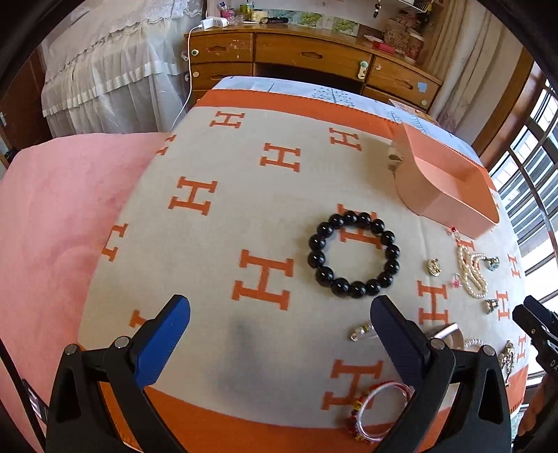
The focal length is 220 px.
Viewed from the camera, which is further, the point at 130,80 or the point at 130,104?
the point at 130,104

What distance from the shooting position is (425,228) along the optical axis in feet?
0.774

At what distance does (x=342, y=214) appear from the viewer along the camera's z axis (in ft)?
0.745

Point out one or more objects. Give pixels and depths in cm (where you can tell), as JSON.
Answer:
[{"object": "glossy black bead bracelet", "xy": [354, 256]}, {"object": "orange-and-beige H-pattern blanket", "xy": [216, 223], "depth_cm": 21.6}]

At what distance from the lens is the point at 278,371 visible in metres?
0.157

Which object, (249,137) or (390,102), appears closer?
(249,137)

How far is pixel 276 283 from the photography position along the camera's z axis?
19.3 centimetres

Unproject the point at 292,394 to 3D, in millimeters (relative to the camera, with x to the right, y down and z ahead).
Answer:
(13, 136, 147)

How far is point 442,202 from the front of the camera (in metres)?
0.196

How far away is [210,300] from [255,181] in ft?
0.466

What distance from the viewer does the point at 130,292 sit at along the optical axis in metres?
0.174

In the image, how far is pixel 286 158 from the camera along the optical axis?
0.268 meters

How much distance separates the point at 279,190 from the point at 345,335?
0.169 m

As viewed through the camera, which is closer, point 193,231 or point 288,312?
point 288,312

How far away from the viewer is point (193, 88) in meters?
0.842

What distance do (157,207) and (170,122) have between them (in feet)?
3.405

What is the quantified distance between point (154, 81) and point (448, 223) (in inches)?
47.59

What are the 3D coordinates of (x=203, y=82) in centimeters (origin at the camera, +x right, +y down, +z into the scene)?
(-36.6, -76.2, 81.1)
